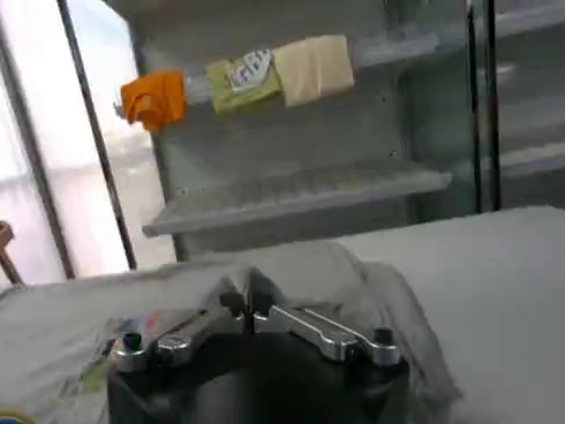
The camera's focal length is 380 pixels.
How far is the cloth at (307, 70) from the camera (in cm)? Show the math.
True span ≈ 18.6 cm
Edge pixels: (281, 78), (349, 58)
Span in pixels = √((349 - 281)² + (78 - 58)²) = 71 px
Distance from the camera = focal length · true span / span in pixels = 380 · 18.6 / 71 = 99.5 cm
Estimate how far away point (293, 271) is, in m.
0.491
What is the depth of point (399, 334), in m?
0.325
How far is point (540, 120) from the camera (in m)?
1.312
